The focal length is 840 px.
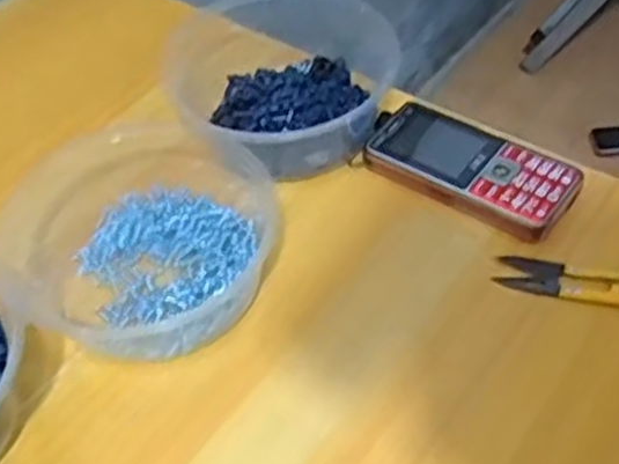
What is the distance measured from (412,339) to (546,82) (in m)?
1.107

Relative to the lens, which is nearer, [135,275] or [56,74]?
[135,275]

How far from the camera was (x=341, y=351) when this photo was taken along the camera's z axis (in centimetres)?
43.7

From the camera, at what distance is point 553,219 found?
47.6cm

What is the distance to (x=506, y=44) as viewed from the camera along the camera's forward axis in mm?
1481

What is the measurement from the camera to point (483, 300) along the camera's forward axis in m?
0.458

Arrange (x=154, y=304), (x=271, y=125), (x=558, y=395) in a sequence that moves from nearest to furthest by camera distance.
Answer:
(x=558, y=395)
(x=154, y=304)
(x=271, y=125)

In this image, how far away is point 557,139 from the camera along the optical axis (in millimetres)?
1492

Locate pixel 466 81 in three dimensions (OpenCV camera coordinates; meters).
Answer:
(0.287, -0.268, 1.518)

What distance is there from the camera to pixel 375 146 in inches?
20.83

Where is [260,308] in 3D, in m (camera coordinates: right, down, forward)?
(-0.025, 0.042, 0.454)

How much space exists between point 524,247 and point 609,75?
1.014m

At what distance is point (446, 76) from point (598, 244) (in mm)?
1087

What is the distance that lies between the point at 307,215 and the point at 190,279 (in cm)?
7.9

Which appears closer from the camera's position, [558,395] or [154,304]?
[558,395]

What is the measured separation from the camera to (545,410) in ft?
1.338

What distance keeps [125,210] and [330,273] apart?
12.8 cm

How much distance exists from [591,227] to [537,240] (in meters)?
0.032

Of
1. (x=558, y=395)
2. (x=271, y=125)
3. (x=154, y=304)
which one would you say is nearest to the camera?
(x=558, y=395)

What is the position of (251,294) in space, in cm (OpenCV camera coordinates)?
(-3.0, 3.5, 45.5)

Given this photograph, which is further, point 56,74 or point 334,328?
point 56,74

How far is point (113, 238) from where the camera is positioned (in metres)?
0.498

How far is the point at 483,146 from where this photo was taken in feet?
1.684
